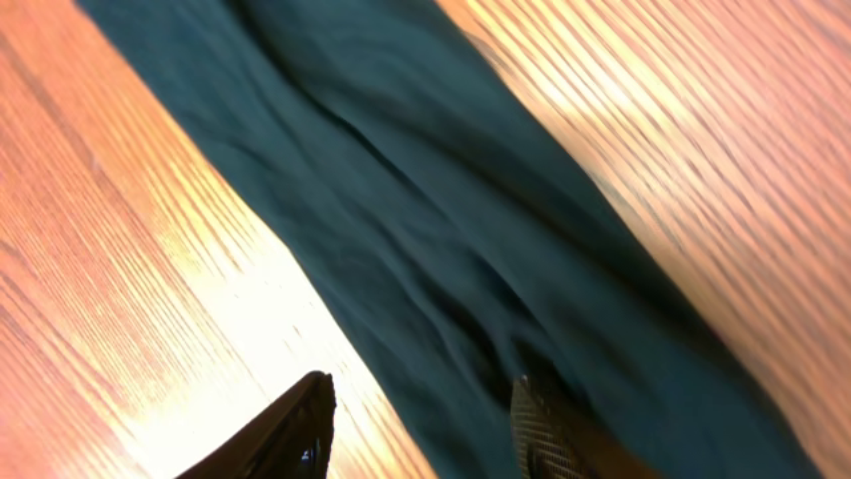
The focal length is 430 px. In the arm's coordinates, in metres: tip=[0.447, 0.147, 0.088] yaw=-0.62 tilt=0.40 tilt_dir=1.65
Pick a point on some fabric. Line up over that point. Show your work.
Fabric: at (486, 277)
Where the gripper would land: (480, 292)
Offset right in the picture ≈ 0.003 m
Offset up in the picture ≈ 0.007 m
Picture right, in the arm's axes = (cos(yaw), sin(yaw)) = (cos(-0.62), sin(-0.62)) = (0.814, -0.581)
Picture up, in the arm's axes = (-sin(yaw), cos(yaw)) = (0.581, 0.814)
Move = offset right × picture right + offset up × picture up = 0.003 × (0.814, -0.581) + 0.007 × (0.581, 0.814) = (0.007, 0.004) m
Target = tip + move = (0.447, 0.147) + (0.007, 0.004) = (0.454, 0.151) m
Length of the move = √(0.007² + 0.004²) = 0.008 m
Lined up to begin with (within 0.02 m)? 0.008 < 0.02, so yes
